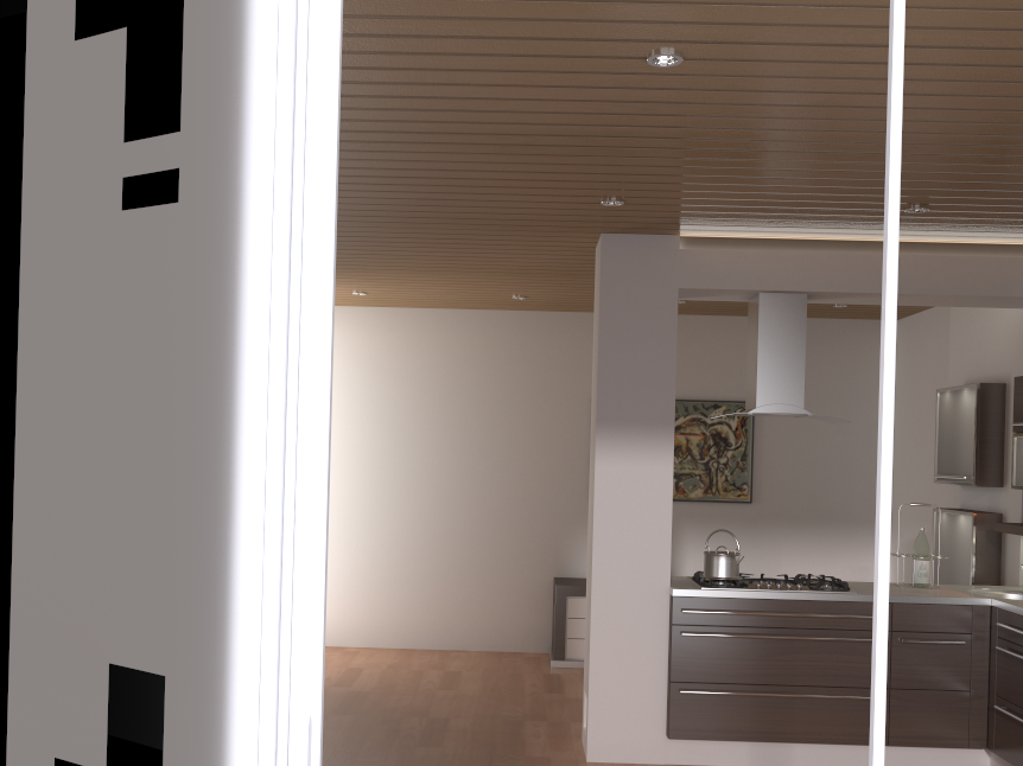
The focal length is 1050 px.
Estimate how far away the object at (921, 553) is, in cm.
564.8
